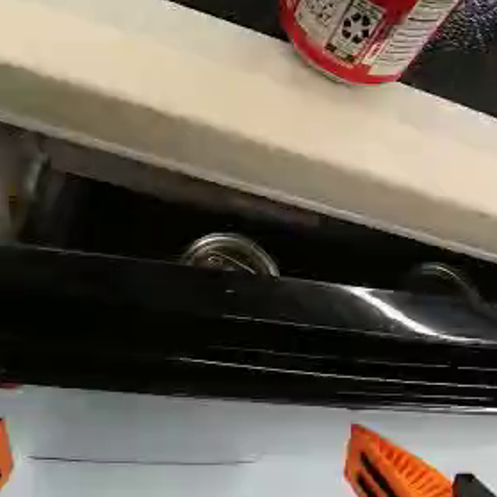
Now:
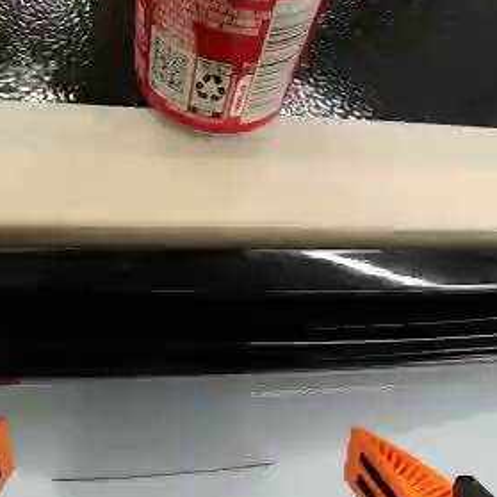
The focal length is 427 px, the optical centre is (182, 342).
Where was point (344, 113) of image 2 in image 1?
[456, 101]
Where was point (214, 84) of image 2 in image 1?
[361, 25]
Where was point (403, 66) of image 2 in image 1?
out of view
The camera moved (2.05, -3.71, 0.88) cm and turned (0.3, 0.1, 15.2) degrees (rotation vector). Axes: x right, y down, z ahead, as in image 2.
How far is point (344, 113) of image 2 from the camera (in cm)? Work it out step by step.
Match in image 1: (456, 101)
Lens distortion: small
With the camera's turn undone = (456, 101) rotated by (-0.3, -0.1, -15.2) degrees = (382, 41)
Parallax in y = 41 − 113 = -72 px
Pixels from centre = 41 − 342 = -301 px
Depth = (focal length × move down − pixels from centre × move ahead) ÷ parallax = (427 × (-3.71) − (-301) × 0.88) ÷ (-72) = (-1584.17 − (-264.88)) ÷ (-72) = -1319.29 ÷ (-72) = 18.3 cm
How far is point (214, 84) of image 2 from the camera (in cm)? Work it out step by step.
Match in image 1: (361, 25)
Lens distortion: small
With the camera's turn undone = (361, 25) rotated by (-0.3, -0.1, -15.2) degrees = (271, -7)
Parallax in y = -7 − 84 = -91 px
Pixels from centre = -7 − 342 = -349 px
Depth = (focal length × move down − pixels from centre × move ahead) ÷ parallax = (427 × (-3.71) − (-349) × 0.88) ÷ (-91) = (-1584.17 − (-307.12)) ÷ (-91) = -1277.05 ÷ (-91) = 14.0 cm
